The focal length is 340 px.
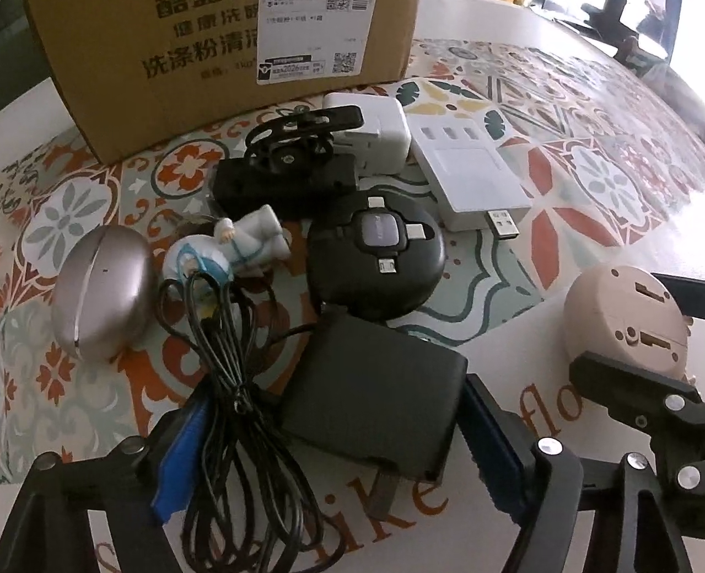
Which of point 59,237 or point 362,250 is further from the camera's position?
point 59,237

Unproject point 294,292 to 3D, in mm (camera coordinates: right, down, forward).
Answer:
(-24, 2, 141)

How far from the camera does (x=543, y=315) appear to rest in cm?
14.2

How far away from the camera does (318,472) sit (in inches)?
4.22

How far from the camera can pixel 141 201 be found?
0.535 feet

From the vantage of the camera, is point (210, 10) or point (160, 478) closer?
point (160, 478)

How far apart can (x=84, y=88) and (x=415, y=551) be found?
277mm

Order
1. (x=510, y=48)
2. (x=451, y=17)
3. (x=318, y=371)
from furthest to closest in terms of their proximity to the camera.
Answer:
1. (x=451, y=17)
2. (x=510, y=48)
3. (x=318, y=371)

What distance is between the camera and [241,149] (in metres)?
0.184

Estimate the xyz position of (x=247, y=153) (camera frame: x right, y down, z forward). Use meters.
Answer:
(-0.044, -0.056, 0.130)

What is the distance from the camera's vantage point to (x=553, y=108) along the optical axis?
0.245m

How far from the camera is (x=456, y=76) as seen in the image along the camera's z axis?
25.0 cm

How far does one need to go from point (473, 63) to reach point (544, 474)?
0.350m

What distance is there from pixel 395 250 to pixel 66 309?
133 millimetres

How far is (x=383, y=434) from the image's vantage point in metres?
0.088

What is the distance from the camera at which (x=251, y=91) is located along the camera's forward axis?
18.7cm

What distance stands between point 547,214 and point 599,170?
102 millimetres
